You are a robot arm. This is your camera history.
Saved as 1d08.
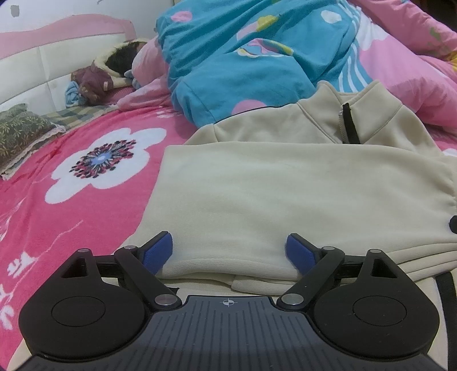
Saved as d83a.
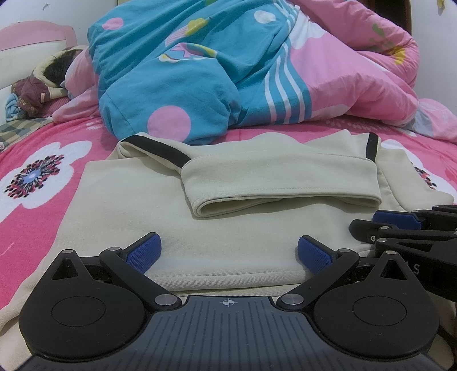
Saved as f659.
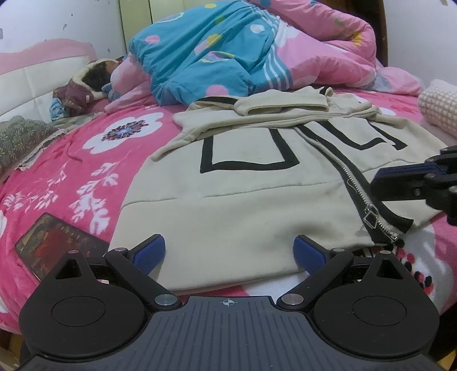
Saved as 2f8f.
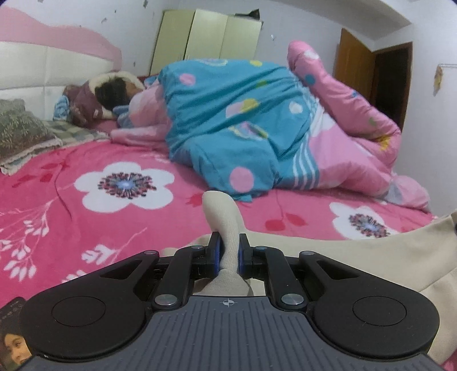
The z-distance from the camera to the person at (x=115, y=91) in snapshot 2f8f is 84.4 centimeters.
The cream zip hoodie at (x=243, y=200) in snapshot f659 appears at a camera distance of 19.4 centimeters.
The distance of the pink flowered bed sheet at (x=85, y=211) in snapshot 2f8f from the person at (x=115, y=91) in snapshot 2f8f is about 78.6 centimeters.
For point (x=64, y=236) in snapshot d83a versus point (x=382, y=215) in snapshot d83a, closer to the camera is point (x=64, y=236) in snapshot d83a.
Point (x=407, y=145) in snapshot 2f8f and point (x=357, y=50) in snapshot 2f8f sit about 138.4 centimeters from each other.
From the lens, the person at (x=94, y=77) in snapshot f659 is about 86.8 centimeters away.
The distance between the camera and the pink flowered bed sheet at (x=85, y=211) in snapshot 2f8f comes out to 31.7 centimeters.
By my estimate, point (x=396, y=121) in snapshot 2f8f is 180.1 centimeters from the camera.
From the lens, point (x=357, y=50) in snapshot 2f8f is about 195.6 centimeters away.
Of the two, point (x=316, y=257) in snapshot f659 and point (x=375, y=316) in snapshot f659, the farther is point (x=316, y=257) in snapshot f659.
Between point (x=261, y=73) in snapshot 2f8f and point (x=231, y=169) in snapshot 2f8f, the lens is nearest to point (x=231, y=169) in snapshot 2f8f.
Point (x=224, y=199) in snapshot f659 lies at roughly 19.7 centimeters from the camera.
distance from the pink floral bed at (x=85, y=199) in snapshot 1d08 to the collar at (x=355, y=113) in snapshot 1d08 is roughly 37.3 centimeters
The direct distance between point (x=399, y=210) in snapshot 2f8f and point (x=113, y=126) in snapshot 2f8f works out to 128.1 centimeters.
